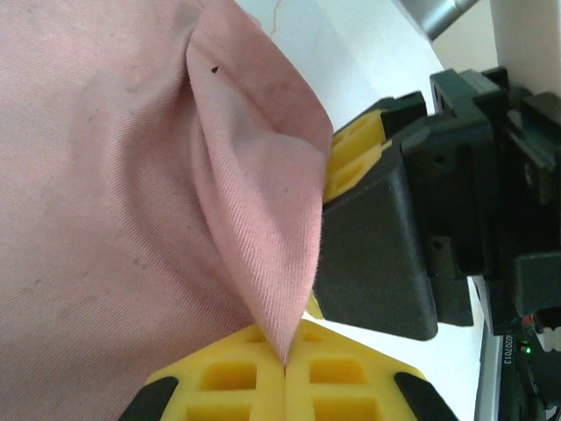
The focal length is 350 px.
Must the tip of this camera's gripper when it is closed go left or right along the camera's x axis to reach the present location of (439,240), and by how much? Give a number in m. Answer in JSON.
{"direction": "right", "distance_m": 0.042}

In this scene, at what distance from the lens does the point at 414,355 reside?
0.224 metres

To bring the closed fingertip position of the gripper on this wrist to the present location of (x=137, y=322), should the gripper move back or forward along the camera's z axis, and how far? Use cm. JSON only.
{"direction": "forward", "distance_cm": 2.4}

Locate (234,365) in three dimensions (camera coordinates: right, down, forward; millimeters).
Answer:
(-10, 33, 72)

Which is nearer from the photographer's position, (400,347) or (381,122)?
(381,122)

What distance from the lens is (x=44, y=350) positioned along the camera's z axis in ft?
0.335

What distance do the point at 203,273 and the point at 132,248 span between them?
0.027 metres

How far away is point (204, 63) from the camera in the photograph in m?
0.157

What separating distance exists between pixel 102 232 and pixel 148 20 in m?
0.102

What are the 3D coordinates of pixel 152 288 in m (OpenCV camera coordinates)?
(-0.046, 0.028, 0.122)

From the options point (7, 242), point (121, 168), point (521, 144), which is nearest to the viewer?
point (521, 144)

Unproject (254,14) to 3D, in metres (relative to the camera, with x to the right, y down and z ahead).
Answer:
(-0.016, -0.120, 0.210)

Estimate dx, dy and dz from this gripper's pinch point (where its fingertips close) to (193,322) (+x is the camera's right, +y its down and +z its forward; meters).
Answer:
(-0.033, 0.005, 0.029)

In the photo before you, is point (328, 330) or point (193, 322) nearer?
point (328, 330)

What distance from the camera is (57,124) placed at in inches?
4.78

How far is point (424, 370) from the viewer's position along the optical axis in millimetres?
228

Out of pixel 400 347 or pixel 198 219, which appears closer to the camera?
pixel 198 219

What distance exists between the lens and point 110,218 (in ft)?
0.406

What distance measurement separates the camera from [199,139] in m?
0.132

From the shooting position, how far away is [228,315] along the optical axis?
0.411ft

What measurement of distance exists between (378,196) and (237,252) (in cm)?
3.8

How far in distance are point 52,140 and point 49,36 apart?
0.139 feet

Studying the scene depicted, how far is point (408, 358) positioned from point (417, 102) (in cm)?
16.7

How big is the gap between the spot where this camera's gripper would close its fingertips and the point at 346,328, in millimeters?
108

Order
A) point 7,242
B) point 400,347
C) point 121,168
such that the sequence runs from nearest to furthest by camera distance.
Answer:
1. point 7,242
2. point 121,168
3. point 400,347

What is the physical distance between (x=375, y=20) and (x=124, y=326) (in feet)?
1.093

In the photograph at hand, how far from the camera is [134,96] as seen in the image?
13.8 cm
